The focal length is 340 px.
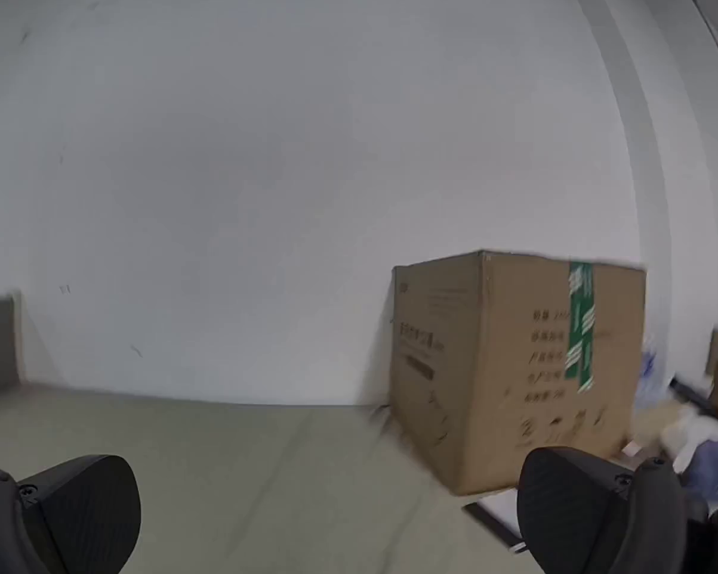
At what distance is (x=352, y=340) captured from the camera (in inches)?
46.19

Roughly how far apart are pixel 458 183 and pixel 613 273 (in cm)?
71.7

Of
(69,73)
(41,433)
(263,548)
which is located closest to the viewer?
(263,548)

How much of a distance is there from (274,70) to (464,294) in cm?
111.8

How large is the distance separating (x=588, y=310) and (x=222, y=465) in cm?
88.2

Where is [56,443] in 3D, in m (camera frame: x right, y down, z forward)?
(-0.703, 0.373, 0.525)

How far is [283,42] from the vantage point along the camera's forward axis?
1.145 m

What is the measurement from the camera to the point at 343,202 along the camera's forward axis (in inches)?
46.17

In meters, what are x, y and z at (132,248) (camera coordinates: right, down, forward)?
(-0.812, -0.147, 1.040)

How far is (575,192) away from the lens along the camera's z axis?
53.68 inches

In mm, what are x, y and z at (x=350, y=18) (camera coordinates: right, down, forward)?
(-7, -1182, 1193)

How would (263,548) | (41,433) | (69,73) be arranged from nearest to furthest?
(263,548), (41,433), (69,73)

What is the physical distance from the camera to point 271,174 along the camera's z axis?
1131 millimetres

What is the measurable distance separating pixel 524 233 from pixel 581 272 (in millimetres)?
709

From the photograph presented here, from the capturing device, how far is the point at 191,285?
1078 mm

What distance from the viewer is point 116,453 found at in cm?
57.7

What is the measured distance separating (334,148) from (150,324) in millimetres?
922

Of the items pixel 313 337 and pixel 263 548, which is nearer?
pixel 263 548

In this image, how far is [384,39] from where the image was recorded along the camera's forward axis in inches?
47.81

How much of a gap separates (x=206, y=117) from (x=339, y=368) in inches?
41.70

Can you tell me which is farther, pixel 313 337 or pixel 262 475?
pixel 313 337

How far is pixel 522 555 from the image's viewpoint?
411 mm

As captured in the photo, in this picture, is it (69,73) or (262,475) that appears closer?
(262,475)
